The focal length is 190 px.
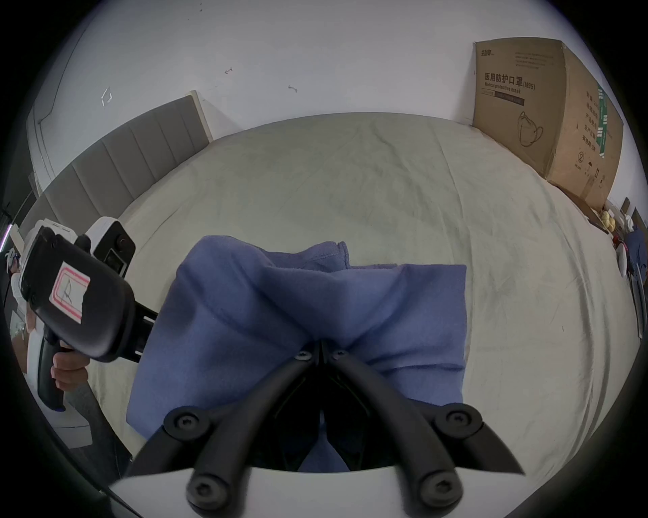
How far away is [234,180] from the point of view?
1.079 feet

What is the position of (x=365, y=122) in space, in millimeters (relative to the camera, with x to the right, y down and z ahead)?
(140, -466, 537)

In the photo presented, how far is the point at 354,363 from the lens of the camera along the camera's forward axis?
7.7 centimetres

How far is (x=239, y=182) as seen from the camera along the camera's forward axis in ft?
1.039

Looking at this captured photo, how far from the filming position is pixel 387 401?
0.170 ft

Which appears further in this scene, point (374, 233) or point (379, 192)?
point (379, 192)

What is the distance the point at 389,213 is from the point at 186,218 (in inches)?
12.41

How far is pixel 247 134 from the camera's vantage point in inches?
27.90

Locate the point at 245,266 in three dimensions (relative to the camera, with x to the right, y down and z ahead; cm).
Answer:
(-5.9, 0.6, 13.7)

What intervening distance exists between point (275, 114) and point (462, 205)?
3.373ft

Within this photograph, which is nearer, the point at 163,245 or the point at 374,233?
the point at 374,233

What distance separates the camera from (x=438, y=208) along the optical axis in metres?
0.198

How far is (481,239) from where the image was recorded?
15.9 centimetres

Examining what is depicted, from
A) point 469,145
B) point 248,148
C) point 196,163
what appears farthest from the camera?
point 196,163

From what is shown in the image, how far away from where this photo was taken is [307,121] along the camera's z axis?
0.663 m

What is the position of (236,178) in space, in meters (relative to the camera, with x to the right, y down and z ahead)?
(-0.175, -0.161, 0.335)

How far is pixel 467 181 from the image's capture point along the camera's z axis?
23.5 cm

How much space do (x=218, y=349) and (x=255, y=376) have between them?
0.113 ft

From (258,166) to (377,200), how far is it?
10.75 inches

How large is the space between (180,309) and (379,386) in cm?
15.5

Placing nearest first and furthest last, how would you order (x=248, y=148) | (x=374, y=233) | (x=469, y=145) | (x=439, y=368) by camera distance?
(x=439, y=368) < (x=374, y=233) < (x=469, y=145) < (x=248, y=148)

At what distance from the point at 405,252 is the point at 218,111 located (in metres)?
1.271

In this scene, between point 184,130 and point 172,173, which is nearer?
point 172,173
